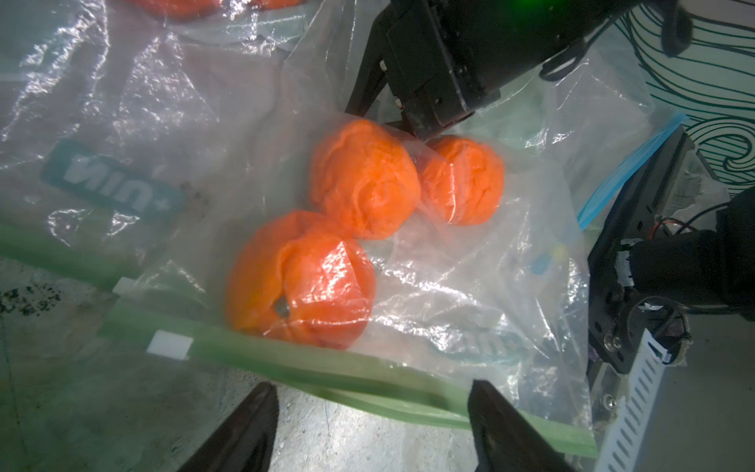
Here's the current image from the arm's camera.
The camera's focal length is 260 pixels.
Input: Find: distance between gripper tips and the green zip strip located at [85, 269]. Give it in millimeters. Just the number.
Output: 166
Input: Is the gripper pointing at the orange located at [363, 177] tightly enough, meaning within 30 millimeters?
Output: no
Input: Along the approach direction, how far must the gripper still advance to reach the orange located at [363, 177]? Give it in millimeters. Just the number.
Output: 75
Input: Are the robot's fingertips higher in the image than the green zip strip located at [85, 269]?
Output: no
